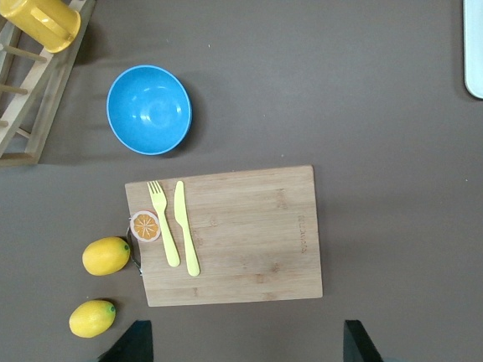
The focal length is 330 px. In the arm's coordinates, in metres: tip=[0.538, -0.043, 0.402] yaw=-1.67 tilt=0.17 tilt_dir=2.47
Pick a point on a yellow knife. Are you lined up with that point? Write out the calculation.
Yellow knife: at (179, 205)
Where the gripper would land: (285, 187)
Gap right in the image ≈ -0.185 m
Gap up in the image ≈ -0.031 m
Image right, in the arm's axes = (cos(yaw), sin(yaw)) = (cos(-1.67), sin(-1.67)) = (-0.099, -0.995)
Image up, in the arm's axes = (-sin(yaw), cos(yaw)) = (0.995, -0.099)
Move = gap right × image right + gap up × image up = -0.185 × (-0.099, -0.995) + (-0.031) × (0.995, -0.099) = (-0.013, 0.187) m
Goal = tip + move = (0.538, -0.043) + (-0.013, 0.187) = (0.525, 0.144) m
Length of the move = √((-0.013)² + 0.187²) = 0.187 m
Lined up (within 0.02 m)? 0.187 ≥ 0.02, so no
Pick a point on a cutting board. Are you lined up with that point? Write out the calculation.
Cutting board: at (252, 218)
Where the gripper would land: (285, 187)
Gap right in the image ≈ -0.056 m
Gap up in the image ≈ -0.054 m
Image right, in the arm's axes = (cos(yaw), sin(yaw)) = (cos(-1.67), sin(-1.67)) = (-0.099, -0.995)
Image up, in the arm's axes = (-sin(yaw), cos(yaw)) = (0.995, -0.099)
Move = gap right × image right + gap up × image up = -0.056 × (-0.099, -0.995) + (-0.054) × (0.995, -0.099) = (-0.048, 0.061) m
Goal = tip + move = (0.538, -0.043) + (-0.048, 0.061) = (0.490, 0.018) m
Length of the move = √((-0.048)² + 0.061²) = 0.078 m
Lined up (within 0.02 m)? 0.078 ≥ 0.02, so no
